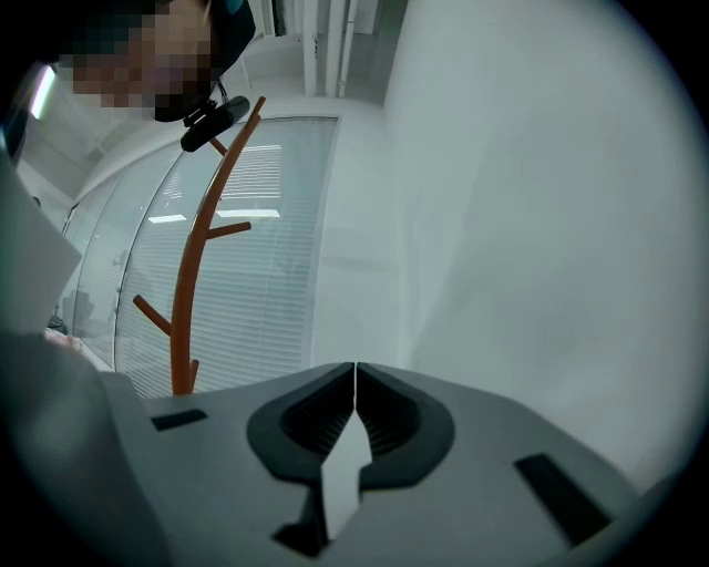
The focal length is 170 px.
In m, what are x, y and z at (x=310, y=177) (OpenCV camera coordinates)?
(-0.166, -0.381, 0.547)

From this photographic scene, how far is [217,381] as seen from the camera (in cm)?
35.6

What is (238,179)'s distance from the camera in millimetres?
515

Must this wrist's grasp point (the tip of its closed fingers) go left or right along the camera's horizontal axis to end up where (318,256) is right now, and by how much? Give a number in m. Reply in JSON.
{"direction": "left", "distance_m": 0.102}

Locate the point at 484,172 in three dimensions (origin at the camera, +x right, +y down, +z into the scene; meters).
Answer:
(0.203, -0.172, 0.197)

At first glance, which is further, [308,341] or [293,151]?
[293,151]

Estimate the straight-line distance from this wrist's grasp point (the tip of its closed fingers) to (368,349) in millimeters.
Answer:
349

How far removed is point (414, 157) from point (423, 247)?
289 millimetres

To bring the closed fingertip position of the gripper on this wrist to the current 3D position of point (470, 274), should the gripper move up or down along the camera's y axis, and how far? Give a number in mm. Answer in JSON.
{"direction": "up", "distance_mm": 65}

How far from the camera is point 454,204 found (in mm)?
277

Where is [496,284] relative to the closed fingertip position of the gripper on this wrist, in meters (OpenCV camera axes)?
(0.199, -0.050, 0.083)

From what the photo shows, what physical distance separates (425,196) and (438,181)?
0.173 ft

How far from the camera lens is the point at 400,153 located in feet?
1.664

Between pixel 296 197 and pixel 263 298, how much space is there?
34.9 centimetres

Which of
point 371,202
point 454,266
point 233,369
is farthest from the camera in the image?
point 371,202

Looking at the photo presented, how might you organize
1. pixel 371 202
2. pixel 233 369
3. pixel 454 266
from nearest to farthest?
pixel 454 266
pixel 233 369
pixel 371 202

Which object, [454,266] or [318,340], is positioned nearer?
[454,266]

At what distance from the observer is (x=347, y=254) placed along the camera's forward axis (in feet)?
1.596

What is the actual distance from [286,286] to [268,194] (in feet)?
1.133

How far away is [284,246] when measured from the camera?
47.3 cm

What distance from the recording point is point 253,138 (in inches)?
22.96

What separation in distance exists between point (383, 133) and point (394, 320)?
0.873m

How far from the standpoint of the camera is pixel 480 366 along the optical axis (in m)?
0.192

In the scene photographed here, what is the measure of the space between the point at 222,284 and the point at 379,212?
0.545 meters

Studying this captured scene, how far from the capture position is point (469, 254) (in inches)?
9.63

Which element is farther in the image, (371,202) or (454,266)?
(371,202)

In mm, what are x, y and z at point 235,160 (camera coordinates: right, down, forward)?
(-248, -250, 255)
